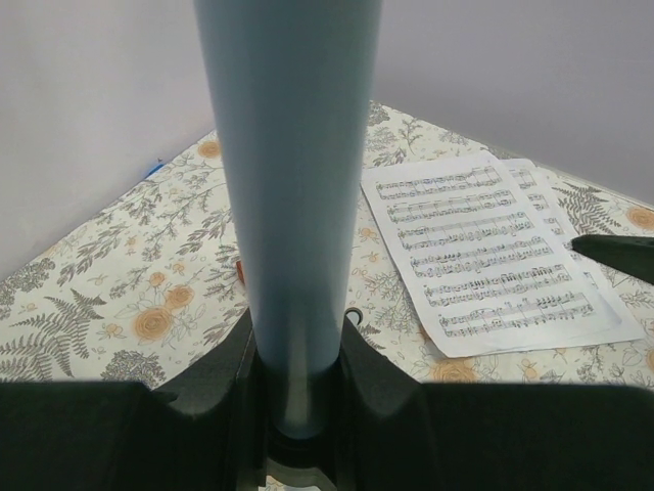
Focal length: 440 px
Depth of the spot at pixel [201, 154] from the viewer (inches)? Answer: Its depth is about 24.9 inches.
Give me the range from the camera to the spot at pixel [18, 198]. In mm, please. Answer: Approximately 461 millimeters.
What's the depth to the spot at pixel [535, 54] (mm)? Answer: Estimated at 620 millimeters.
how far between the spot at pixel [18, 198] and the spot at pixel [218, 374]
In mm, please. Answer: ~499 millimeters
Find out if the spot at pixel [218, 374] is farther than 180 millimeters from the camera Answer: no
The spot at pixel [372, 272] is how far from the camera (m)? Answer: Depth: 0.512 meters.
